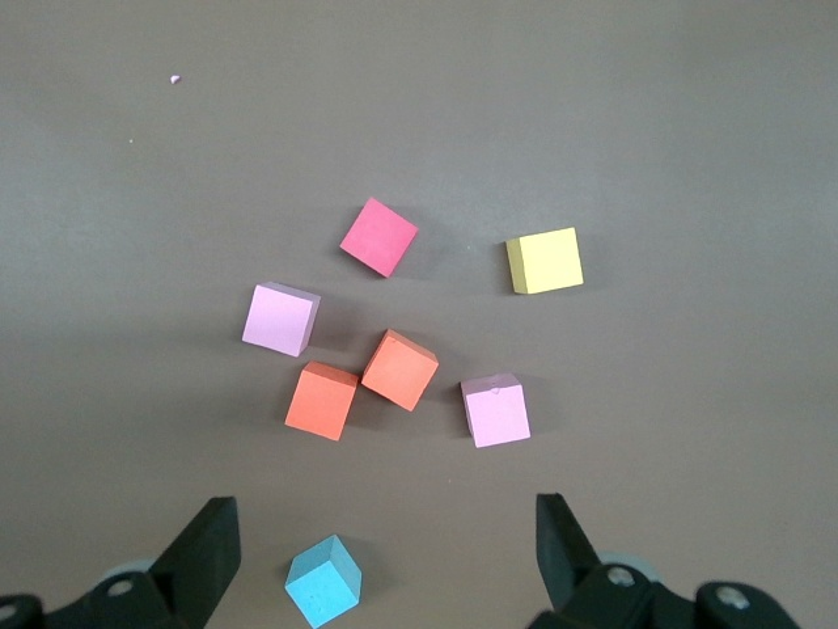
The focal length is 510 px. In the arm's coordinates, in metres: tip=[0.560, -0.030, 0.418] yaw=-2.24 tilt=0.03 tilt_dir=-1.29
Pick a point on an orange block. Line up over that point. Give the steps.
Orange block: at (400, 370)
Spot straight below the gripper: (402, 340)
Offset right in the picture ≈ -0.003 m
Offset up in the picture ≈ -0.029 m
Picture right, in the arm's axes = (cos(yaw), sin(yaw)) = (cos(-2.24), sin(-2.24)) = (-0.620, -0.784)
Picture up, in the arm's axes = (-sin(yaw), cos(yaw)) = (0.784, -0.620)
Move = offset right · picture right + offset up · picture up = -0.003 · (-0.620, -0.784) + (-0.029) · (0.784, -0.620) = (-0.021, 0.020) m
Target = tip + move = (0.560, -0.030) + (-0.021, 0.020) = (0.539, -0.010) m
Length of the move = √((-0.021)² + 0.020²) = 0.029 m
Already lined up (within 0.02 m)? 0.029 ≥ 0.02, so no
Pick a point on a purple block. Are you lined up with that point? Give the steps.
Purple block: at (495, 409)
Spot straight below the gripper: (402, 340)
Offset right in the picture ≈ 0.097 m
Offset up in the picture ≈ -0.074 m
Picture right, in the arm's axes = (cos(yaw), sin(yaw)) = (cos(-2.24), sin(-2.24)) = (-0.620, -0.784)
Picture up, in the arm's axes = (-sin(yaw), cos(yaw)) = (0.784, -0.620)
Move = offset right · picture right + offset up · picture up = 0.097 · (-0.620, -0.784) + (-0.074) · (0.784, -0.620) = (-0.118, -0.030) m
Target = tip + move = (0.560, -0.030) + (-0.118, -0.030) = (0.442, -0.060) m
Length of the move = √((-0.118)² + (-0.030)²) = 0.122 m
Lined up (within 0.02 m)? 0.122 ≥ 0.02, so no
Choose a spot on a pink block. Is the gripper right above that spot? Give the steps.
Pink block: at (380, 236)
Spot straight below the gripper: (402, 340)
Offset right in the picture ≈ -0.022 m
Offset up in the picture ≈ 0.108 m
Picture right, in the arm's axes = (cos(yaw), sin(yaw)) = (cos(-2.24), sin(-2.24)) = (-0.620, -0.784)
Picture up, in the arm's axes = (-sin(yaw), cos(yaw)) = (0.784, -0.620)
Move = offset right · picture right + offset up · picture up = -0.022 · (-0.620, -0.784) + 0.108 · (0.784, -0.620) = (0.098, -0.050) m
Target = tip + move = (0.560, -0.030) + (0.098, -0.050) = (0.658, -0.080) m
Length of the move = √(0.098² + (-0.050)²) = 0.110 m
Lined up (within 0.02 m)? 0.110 ≥ 0.02, so no
